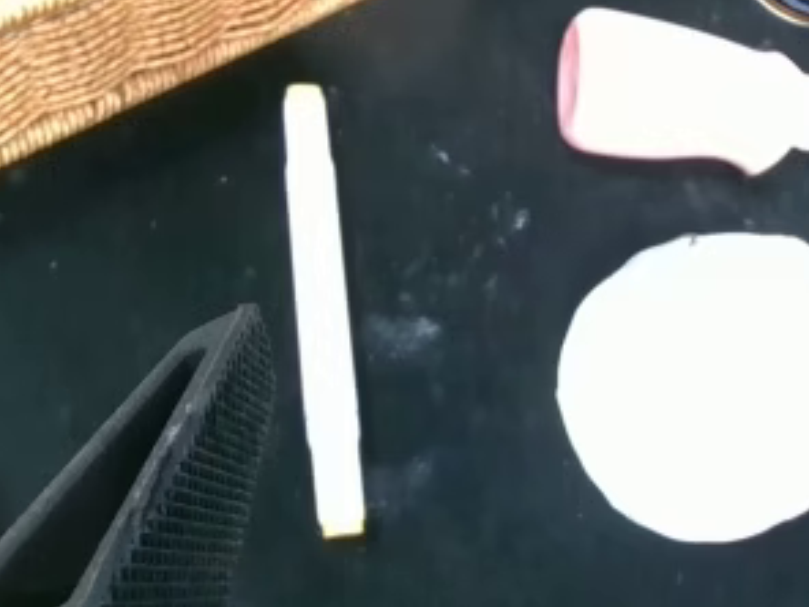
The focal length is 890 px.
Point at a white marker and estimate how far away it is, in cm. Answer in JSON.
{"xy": [312, 209], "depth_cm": 29.0}
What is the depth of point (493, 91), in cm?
33.5
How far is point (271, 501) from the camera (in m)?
0.271
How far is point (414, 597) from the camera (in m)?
0.273
